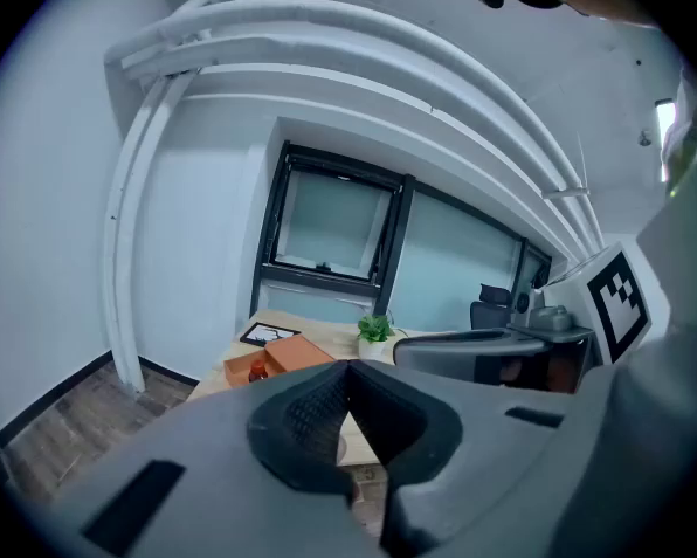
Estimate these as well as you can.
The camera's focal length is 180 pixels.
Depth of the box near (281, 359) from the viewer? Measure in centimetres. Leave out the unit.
43.7
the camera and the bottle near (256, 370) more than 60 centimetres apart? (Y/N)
N
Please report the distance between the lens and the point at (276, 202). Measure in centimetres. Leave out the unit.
106.7
